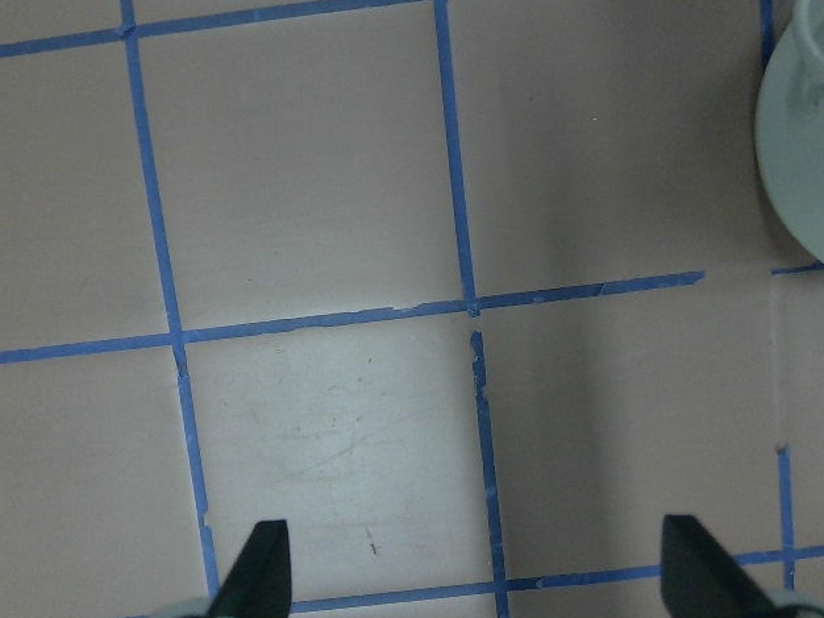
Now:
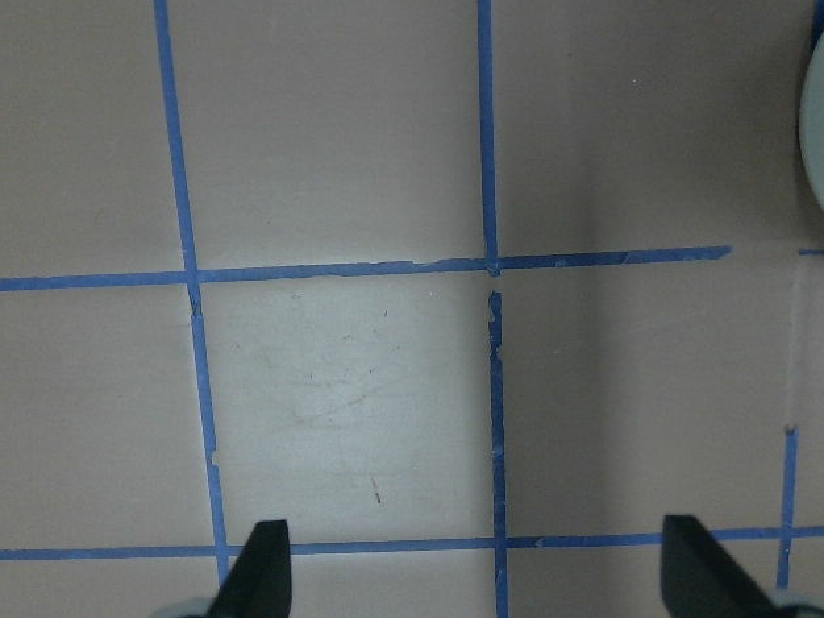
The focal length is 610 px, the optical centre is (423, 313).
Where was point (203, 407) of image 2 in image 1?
[193, 468]
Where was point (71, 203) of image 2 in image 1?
[55, 274]
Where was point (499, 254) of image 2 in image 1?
[477, 295]
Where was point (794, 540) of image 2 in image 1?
[797, 562]
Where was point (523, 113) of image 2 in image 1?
[489, 158]
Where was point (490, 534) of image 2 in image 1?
[489, 578]
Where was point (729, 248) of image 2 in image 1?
[702, 273]
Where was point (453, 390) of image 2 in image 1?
[442, 433]
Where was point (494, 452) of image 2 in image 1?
[487, 493]
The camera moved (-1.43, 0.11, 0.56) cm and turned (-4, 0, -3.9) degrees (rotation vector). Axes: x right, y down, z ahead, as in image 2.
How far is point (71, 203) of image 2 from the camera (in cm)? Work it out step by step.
Same point in image 1: (55, 274)
Lens distortion: small
With the camera's turn undone = (55, 274) rotated by (4, 0, 3.9) degrees = (57, 206)
Parallax in x = 57 - 71 = -14 px
Pixels from centre = 57 - 423 = -366 px
Depth = (focal length * move right - pixels from centre * move ahead) / parallax = (610 * (-1.43) - (-366) * 0.56) / (-14) = (-872.3 - (-204.96)) / (-14) = -667.34 / (-14) = 47.7 cm
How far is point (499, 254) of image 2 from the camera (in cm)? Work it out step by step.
Same point in image 1: (477, 295)
Lens distortion: small
With the camera's turn undone = (477, 295) rotated by (4, 0, 3.9) degrees = (480, 256)
Parallax in x = 480 - 499 = -19 px
Pixels from centre = 480 - 423 = 57 px
Depth = (focal length * move right - pixels from centre * move ahead) / parallax = (610 * (-1.43) - 57 * 0.56) / (-19) = (-872.3 - 31.92) / (-19) = -904.22 / (-19) = 47.6 cm
